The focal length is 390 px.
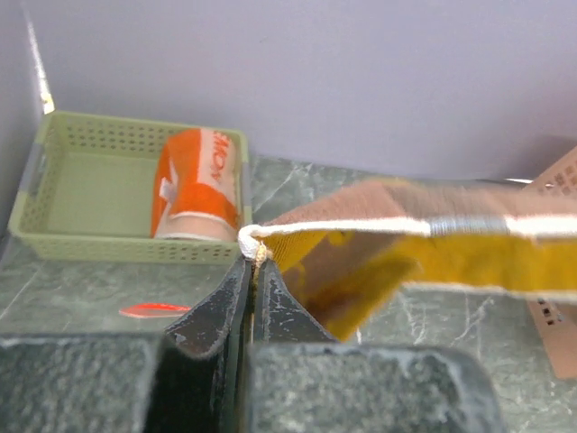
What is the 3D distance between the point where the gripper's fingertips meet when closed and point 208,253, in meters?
0.402

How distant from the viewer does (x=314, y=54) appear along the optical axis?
0.562 metres

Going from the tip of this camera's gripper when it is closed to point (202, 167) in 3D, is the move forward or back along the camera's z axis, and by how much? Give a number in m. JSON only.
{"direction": "forward", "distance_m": 0.403}

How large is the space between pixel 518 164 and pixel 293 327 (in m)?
0.861

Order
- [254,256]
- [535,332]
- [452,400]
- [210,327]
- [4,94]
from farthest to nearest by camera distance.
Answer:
[535,332], [4,94], [254,256], [210,327], [452,400]

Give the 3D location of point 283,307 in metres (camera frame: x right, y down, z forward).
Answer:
(-0.001, 0.022, 0.094)

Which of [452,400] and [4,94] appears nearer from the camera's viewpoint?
[452,400]

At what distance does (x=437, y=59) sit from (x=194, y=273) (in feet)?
1.568

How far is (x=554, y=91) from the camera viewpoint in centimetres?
64.4

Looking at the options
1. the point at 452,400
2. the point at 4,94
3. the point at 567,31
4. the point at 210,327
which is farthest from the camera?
the point at 567,31

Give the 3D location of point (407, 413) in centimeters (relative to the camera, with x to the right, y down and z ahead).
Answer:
(0.9, 1.5, 3.0)

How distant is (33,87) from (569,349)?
0.910m

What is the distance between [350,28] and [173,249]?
0.384 m

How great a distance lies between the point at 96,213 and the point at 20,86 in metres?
0.200

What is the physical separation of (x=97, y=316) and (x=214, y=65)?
1.266ft

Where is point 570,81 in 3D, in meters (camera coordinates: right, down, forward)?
(0.447, -0.214, 0.630)

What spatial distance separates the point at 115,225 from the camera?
1.860ft

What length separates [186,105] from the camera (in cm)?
62.6

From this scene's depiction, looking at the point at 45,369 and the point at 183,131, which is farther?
the point at 183,131

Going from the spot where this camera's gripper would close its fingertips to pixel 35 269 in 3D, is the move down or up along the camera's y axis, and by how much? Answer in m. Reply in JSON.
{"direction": "down", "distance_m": 0.053}

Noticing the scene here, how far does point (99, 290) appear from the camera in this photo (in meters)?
0.516

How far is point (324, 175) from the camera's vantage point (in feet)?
2.394

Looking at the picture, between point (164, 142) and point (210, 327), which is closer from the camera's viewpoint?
point (210, 327)

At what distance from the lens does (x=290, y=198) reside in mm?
681

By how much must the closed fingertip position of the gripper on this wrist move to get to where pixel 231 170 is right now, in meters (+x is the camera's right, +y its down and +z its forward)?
(-0.076, -0.089, 0.440)

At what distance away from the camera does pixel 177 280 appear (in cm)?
55.2

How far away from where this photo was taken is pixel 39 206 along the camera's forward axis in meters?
0.517
